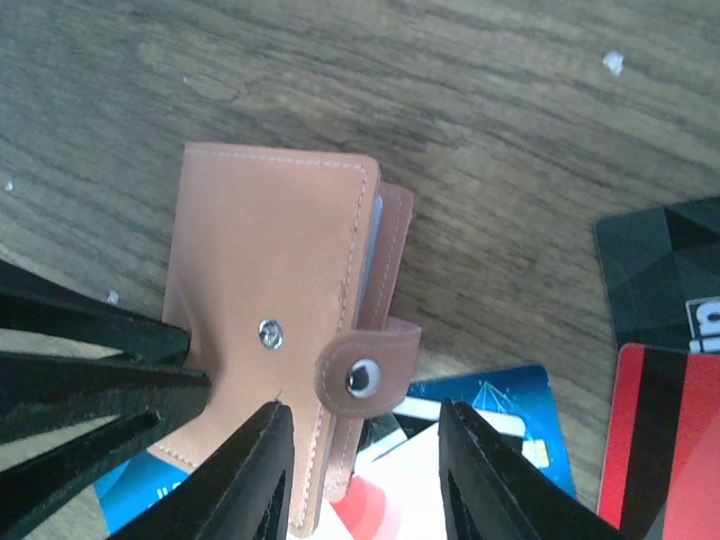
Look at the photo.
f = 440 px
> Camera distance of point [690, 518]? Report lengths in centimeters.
Roughly 12.2 cm.
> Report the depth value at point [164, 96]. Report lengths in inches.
Depth: 6.4 in.
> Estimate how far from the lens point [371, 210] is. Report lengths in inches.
Depth: 4.4 in.
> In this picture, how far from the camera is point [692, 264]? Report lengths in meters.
Approximately 0.121 m.
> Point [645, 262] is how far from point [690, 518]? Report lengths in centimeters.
roughly 7.3 cm
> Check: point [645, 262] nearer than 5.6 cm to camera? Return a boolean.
False
